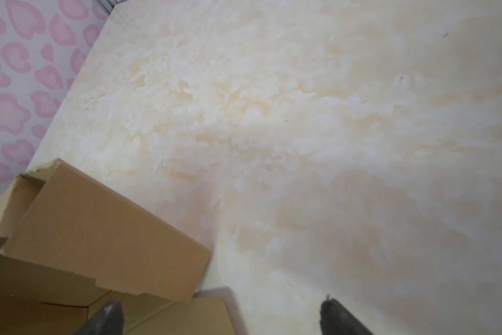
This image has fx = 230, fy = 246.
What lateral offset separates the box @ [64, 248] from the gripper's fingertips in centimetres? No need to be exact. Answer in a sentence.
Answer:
To line the gripper up with the box, it needs to move 9 centimetres left.
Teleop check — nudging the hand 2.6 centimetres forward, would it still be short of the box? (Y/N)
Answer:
Y
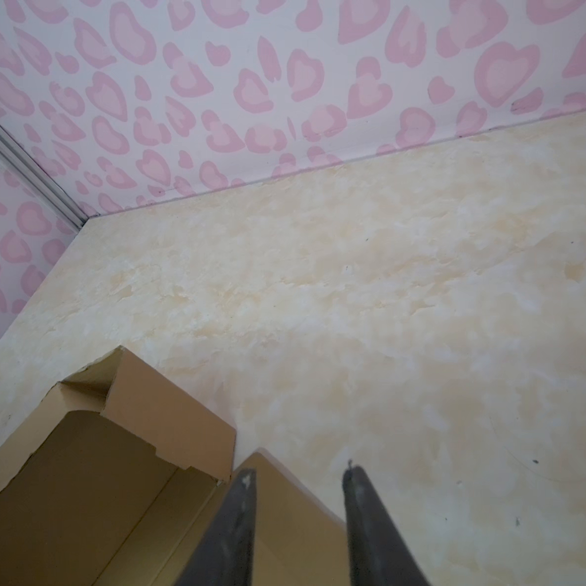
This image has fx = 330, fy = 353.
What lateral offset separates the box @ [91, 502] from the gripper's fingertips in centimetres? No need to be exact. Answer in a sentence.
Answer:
To line the gripper up with the box @ [91, 502], it needs to move 17 centimetres left.
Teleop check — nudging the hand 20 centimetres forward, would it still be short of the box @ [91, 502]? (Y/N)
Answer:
N
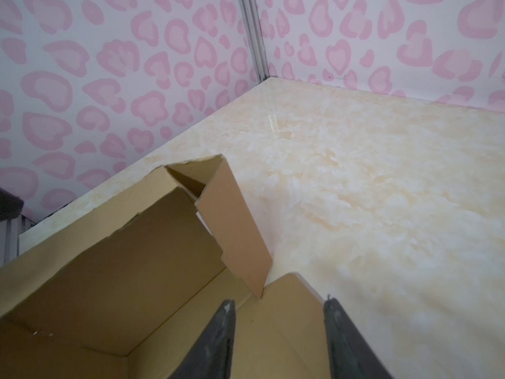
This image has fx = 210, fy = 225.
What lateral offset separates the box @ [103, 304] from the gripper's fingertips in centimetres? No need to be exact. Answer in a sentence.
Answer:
To line the gripper up with the box, it needs to move 16 centimetres left.
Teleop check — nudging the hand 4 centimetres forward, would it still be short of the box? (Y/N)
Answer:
Y
